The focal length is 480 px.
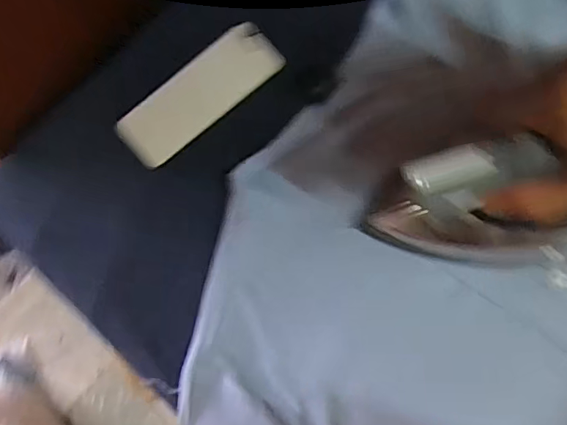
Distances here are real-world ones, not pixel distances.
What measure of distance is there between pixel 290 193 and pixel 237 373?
0.414 ft

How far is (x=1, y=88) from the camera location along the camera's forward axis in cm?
39.2

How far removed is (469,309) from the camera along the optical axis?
33.2 centimetres

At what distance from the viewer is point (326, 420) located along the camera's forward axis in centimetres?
32.0

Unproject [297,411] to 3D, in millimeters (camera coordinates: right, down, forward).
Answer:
(9, 131, 320)

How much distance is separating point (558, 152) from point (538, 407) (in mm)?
186

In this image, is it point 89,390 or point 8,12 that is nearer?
point 8,12

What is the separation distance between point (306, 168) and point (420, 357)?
15.1 cm

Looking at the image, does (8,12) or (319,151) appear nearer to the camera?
(319,151)

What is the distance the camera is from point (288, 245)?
0.335 meters

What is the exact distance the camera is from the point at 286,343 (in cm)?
32.7

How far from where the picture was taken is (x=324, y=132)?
34.9 cm

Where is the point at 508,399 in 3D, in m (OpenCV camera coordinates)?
(0.146, 0.122, 0.316)

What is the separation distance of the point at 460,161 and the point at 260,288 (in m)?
0.159

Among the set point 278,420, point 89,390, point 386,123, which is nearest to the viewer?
point 278,420

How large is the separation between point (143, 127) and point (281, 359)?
0.619ft

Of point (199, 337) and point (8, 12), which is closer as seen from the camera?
point (199, 337)

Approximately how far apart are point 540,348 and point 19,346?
1.153m

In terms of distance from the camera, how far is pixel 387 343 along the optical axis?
0.331 meters

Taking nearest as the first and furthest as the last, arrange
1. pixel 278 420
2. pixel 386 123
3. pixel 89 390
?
1. pixel 278 420
2. pixel 386 123
3. pixel 89 390

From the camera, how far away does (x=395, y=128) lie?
1.154 ft

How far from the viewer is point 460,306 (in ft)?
1.091

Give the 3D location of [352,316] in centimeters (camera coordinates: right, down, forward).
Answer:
(4.8, 7.2, 33.4)
